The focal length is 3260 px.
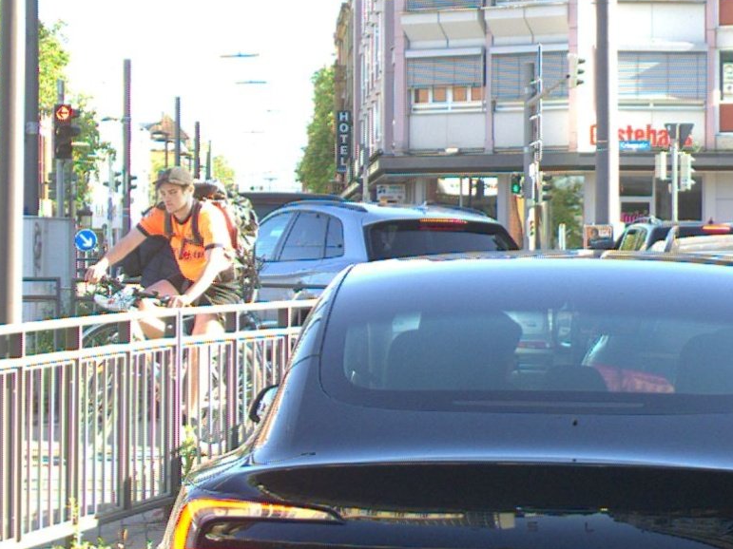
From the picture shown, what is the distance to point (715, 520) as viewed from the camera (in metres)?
6.34

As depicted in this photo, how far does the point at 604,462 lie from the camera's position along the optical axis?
21.0ft

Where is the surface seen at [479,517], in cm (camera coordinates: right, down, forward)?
(22, 47, 636)

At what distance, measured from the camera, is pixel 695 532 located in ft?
21.0

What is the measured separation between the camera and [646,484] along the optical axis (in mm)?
6387

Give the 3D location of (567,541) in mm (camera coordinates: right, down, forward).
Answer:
(389, 515, 6303)

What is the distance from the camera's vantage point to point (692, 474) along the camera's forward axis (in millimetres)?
6398

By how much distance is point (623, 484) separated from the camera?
6.40 metres

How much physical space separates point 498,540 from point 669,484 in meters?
0.35

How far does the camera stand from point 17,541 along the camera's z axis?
1255cm

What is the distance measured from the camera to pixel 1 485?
12069 mm

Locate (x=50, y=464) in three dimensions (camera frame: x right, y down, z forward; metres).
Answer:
(-1.22, 0.73, 12.64)

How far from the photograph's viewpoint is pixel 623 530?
20.9ft
